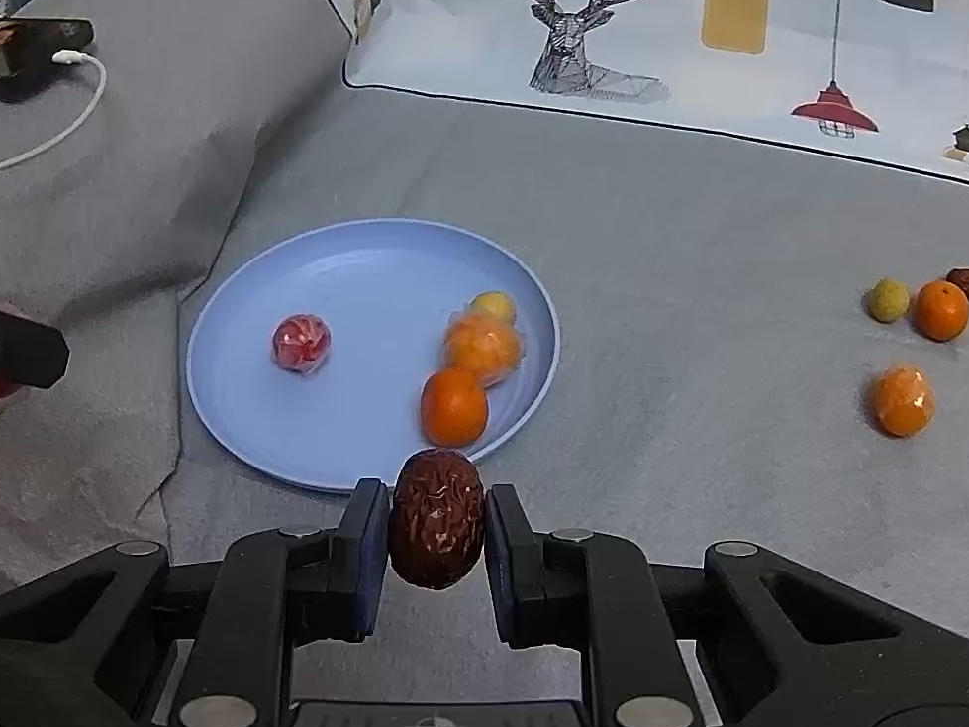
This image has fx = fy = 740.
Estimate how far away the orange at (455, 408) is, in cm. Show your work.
True size ≈ 3.3 cm
Opposite edges: (420, 408), (488, 408)
Size in pixels = 488 - 420 = 68 px
Distance = focal length * true size / size in pixels = 740 * 3.3 / 68 = 35.9 cm
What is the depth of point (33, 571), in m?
0.280
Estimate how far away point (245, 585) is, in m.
0.082
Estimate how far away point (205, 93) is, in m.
0.438
